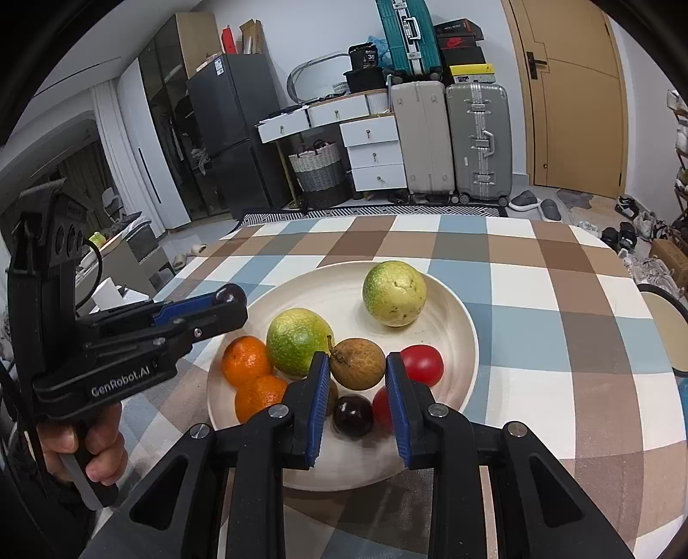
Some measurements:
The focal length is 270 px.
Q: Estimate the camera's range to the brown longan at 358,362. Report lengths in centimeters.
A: around 11.3 centimetres
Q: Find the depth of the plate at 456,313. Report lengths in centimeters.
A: around 18.1 centimetres
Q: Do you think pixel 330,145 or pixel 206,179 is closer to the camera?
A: pixel 330,145
